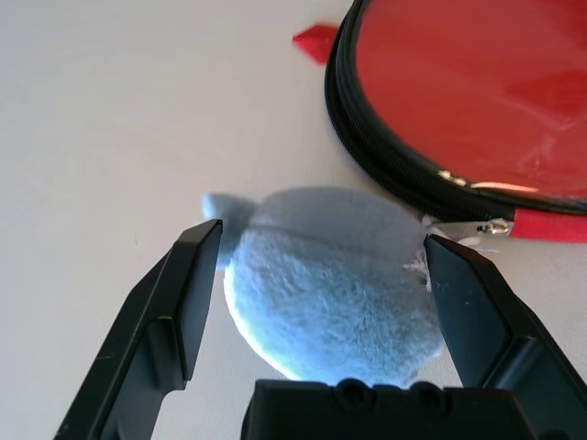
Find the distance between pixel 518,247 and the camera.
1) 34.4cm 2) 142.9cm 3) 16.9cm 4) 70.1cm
3
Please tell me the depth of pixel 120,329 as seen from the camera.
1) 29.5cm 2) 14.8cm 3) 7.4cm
3
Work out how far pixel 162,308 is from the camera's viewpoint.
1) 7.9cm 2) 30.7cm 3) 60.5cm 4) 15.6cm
1
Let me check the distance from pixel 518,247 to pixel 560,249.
1.8cm.
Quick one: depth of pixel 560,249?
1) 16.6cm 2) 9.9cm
1
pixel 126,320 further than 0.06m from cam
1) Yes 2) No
1
